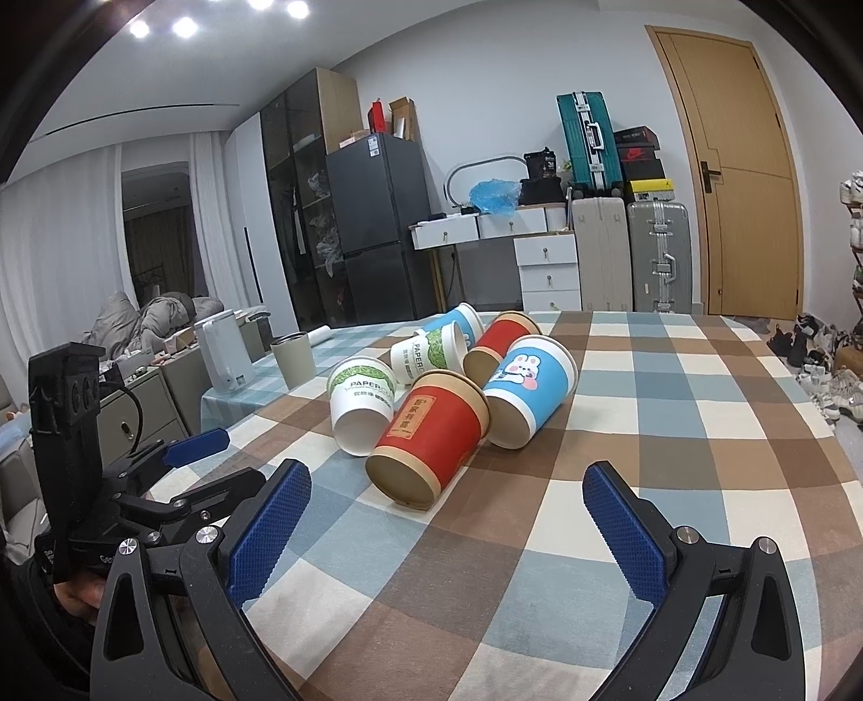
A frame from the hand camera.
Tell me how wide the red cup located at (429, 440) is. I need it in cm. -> 6.2 cm
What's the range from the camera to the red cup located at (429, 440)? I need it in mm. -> 219 mm
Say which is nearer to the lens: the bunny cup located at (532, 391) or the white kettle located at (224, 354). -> The bunny cup
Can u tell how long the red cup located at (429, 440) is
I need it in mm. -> 108 mm
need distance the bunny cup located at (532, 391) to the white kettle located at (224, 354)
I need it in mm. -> 938 mm
